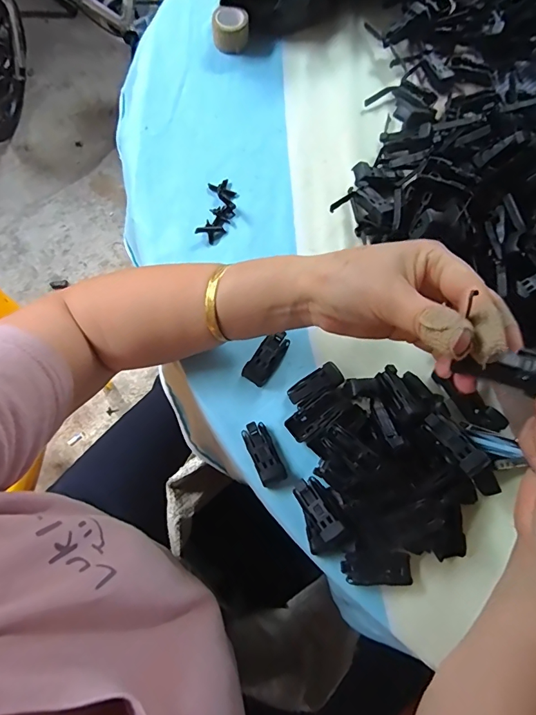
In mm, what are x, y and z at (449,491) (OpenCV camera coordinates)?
(126, 92, 292)

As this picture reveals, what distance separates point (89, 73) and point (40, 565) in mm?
1885

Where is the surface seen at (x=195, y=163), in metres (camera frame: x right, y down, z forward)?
(-0.070, -0.187, 0.406)

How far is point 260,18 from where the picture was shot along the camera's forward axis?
0.44 m

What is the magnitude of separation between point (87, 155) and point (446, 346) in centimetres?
162.7

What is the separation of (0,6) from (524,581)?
5.550ft

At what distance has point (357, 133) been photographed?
426 millimetres

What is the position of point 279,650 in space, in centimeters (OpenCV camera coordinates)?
(1.3, 34.9, 50.3)

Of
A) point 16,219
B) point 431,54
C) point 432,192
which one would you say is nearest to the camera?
point 432,192

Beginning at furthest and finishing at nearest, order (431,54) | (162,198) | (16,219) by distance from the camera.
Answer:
1. (16,219)
2. (431,54)
3. (162,198)

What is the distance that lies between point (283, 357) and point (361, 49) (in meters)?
0.36

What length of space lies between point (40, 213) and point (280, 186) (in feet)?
4.18

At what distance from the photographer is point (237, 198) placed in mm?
397

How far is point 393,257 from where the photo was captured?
23.7cm

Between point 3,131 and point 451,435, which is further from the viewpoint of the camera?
point 3,131

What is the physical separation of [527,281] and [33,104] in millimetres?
1836

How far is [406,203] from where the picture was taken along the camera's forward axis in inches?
14.12

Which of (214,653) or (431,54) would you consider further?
(431,54)

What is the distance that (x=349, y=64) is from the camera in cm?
45.5

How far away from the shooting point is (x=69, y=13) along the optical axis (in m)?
1.73

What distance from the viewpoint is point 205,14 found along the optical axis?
18.29 inches

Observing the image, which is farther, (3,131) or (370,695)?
(3,131)

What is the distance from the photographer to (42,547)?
0.22 metres
